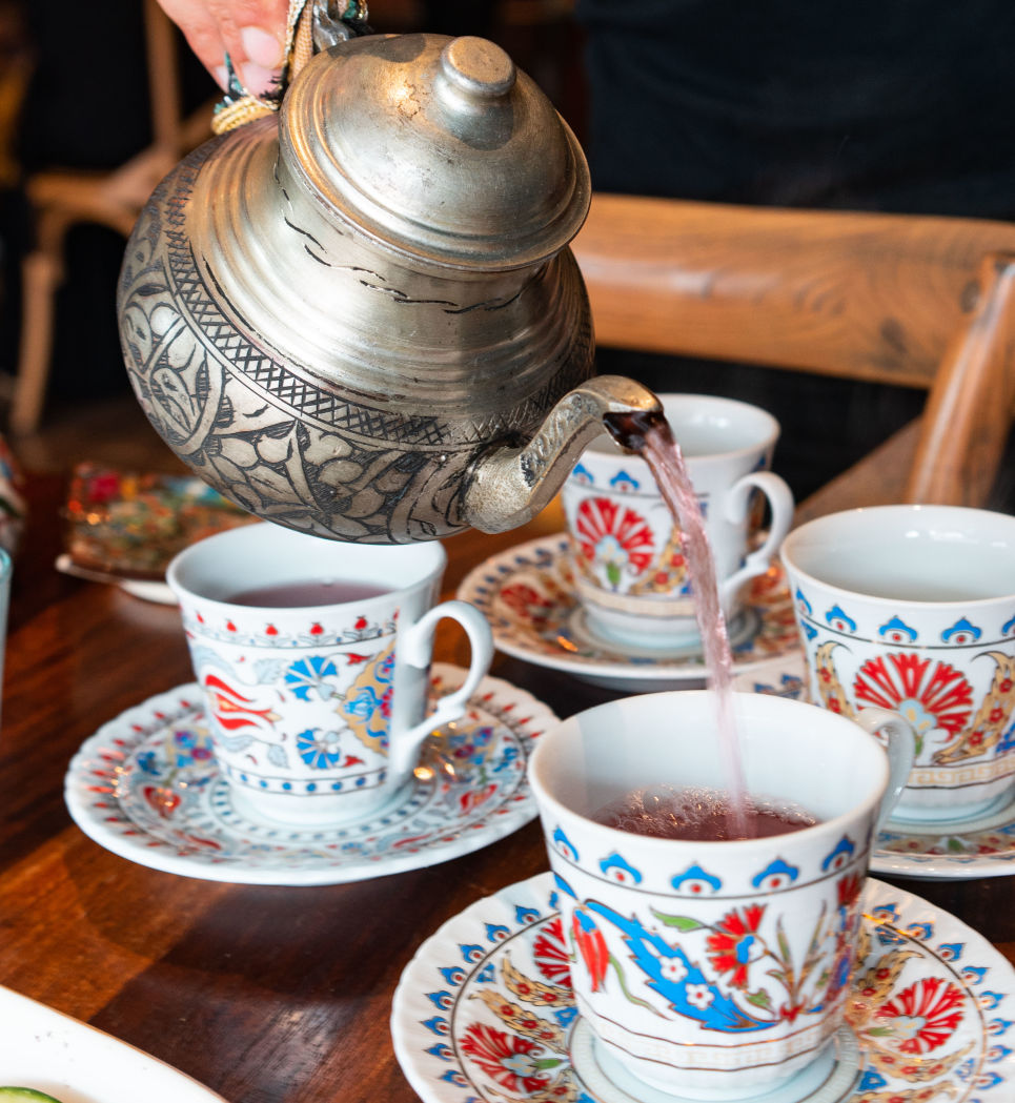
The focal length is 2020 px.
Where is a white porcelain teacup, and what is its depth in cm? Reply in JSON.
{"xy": [714, 905], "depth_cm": 45.6}
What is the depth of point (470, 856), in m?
0.59
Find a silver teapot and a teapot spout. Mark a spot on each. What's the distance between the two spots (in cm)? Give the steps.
Silver teapot: at (378, 299), depth ~ 50.8 cm
Teapot spout: at (549, 452), depth ~ 50.6 cm
Offset in the image plane ~ 5.8 cm
Depth offset = 50.8 - 50.6 = 0.2 cm
Straight-line distance = sqrt(offset in the image plane**2 + depth offset**2) = sqrt(5.8**2 + 0.2**2) = 5.8 cm
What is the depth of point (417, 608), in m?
0.61
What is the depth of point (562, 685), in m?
0.70
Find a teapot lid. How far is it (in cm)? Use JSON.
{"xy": [435, 149], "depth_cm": 49.2}
